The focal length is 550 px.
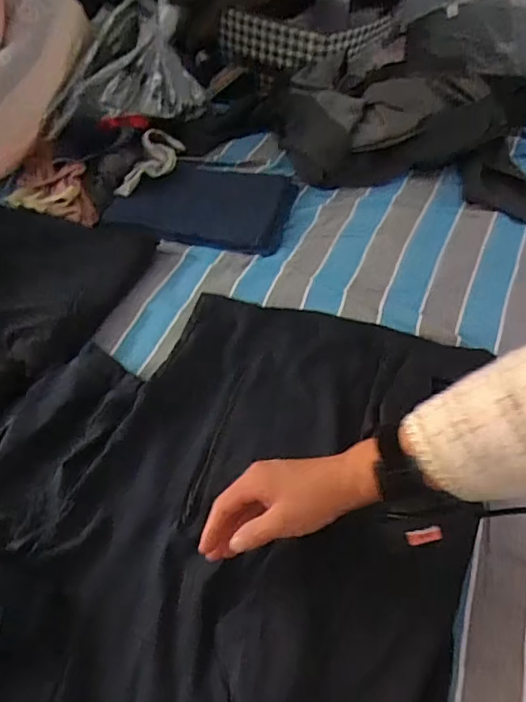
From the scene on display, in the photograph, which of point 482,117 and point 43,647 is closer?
point 43,647

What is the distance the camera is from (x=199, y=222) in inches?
34.83

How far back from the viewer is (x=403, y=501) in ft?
1.508

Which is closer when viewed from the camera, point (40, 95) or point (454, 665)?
point (454, 665)

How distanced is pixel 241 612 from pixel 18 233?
61.4 centimetres

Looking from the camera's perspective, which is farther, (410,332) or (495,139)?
(495,139)

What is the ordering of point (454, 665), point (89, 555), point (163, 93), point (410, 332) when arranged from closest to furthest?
point (454, 665) → point (89, 555) → point (410, 332) → point (163, 93)

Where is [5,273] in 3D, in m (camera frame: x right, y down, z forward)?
(-0.352, -0.106, 0.750)

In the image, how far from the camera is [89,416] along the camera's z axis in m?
0.633

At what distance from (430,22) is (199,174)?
793 mm

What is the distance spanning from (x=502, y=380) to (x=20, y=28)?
90.3cm

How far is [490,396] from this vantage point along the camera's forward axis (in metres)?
0.391

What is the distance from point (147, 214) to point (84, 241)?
4.32 inches

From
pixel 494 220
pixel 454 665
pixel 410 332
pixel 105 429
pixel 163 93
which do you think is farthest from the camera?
pixel 163 93

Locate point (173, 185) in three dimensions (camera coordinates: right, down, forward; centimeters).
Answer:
(-15.1, -27.9, 92.0)

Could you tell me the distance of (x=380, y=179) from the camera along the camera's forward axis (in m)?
0.944

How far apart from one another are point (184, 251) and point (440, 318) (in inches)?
15.49

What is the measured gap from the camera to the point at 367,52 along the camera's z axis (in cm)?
117.9

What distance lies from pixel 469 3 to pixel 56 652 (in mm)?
1498

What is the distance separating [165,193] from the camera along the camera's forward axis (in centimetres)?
90.8

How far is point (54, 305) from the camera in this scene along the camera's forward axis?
0.731 m

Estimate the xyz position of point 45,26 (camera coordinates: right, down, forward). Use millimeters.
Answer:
(-350, -522, 882)

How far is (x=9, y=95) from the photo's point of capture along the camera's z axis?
0.861 meters
